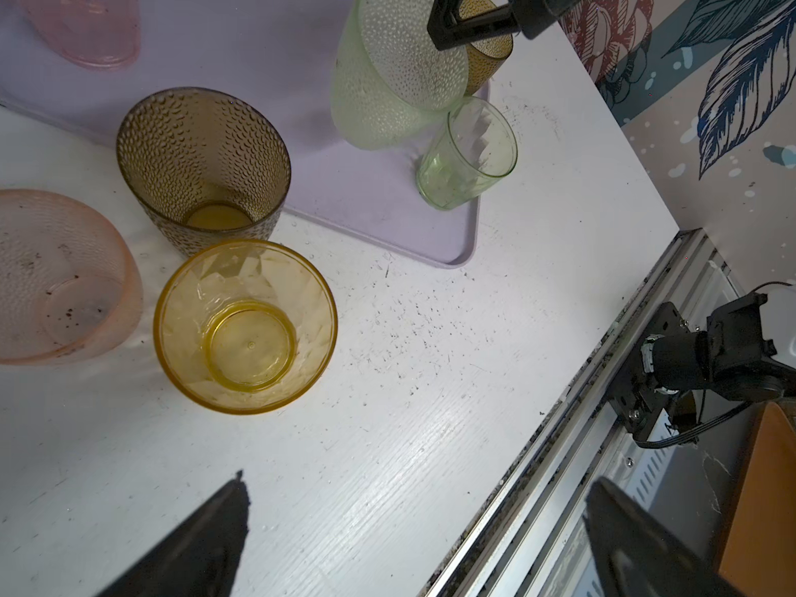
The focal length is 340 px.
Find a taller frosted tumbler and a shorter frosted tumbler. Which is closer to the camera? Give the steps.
Taller frosted tumbler: pixel (383, 94), depth ≈ 19.9 cm
Shorter frosted tumbler: pixel (457, 174), depth ≈ 29.4 cm
Comparison: 19.9 < 29.4
Closer to the camera: taller frosted tumbler
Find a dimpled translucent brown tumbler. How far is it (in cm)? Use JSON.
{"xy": [202, 158], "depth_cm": 22.1}
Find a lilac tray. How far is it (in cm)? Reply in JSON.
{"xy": [250, 49], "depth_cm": 30.4}
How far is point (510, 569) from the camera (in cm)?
30.0
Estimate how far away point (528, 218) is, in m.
0.416
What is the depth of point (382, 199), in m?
0.327
